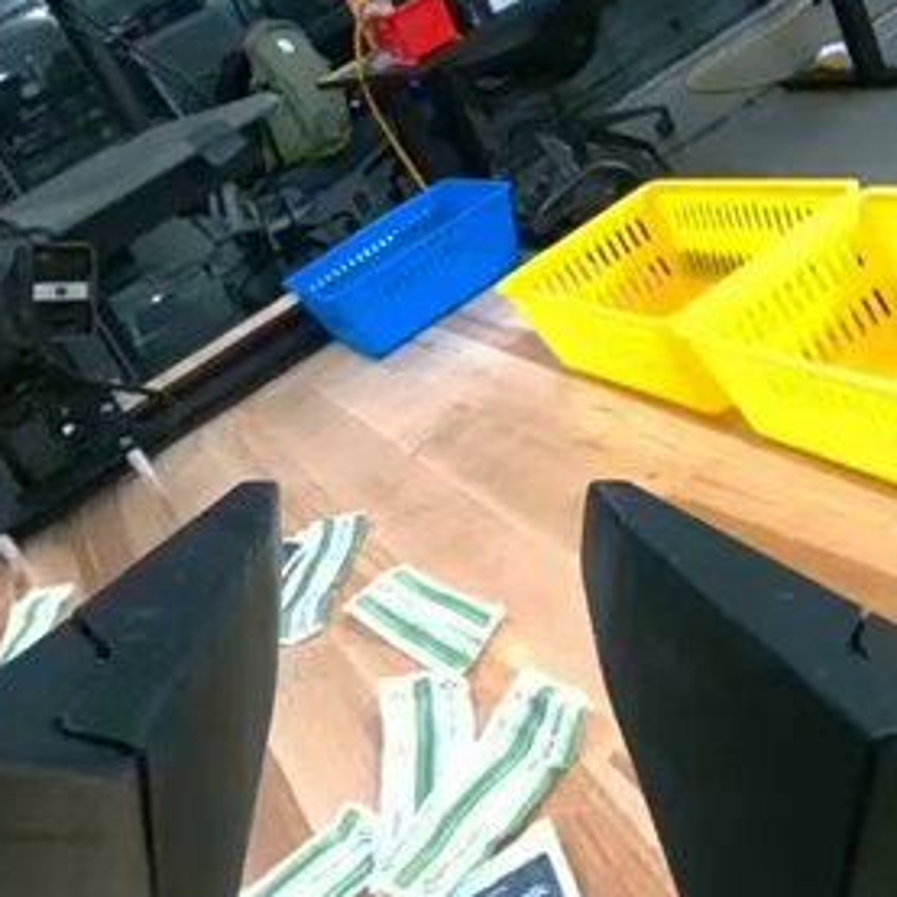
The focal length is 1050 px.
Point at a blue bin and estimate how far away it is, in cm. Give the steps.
Pixel: (438, 247)
Endpoints: (325, 323), (510, 202)
Apparent size = √((510 − 325)² + (323 − 202)²) = 221 px
Physical size ≈ 14.9 cm
Distance from the camera = focal length × physical size ÷ apparent size = 1050 × 14.9 ÷ 221 = 70.8 cm
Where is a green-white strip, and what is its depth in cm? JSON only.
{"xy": [432, 620], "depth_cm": 41.9}
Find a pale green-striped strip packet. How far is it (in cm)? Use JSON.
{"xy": [315, 879], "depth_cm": 32.7}
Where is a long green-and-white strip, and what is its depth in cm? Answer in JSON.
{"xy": [480, 807], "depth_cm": 31.9}
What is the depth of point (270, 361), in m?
0.79
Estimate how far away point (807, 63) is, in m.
3.41
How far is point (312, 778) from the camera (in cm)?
37.1
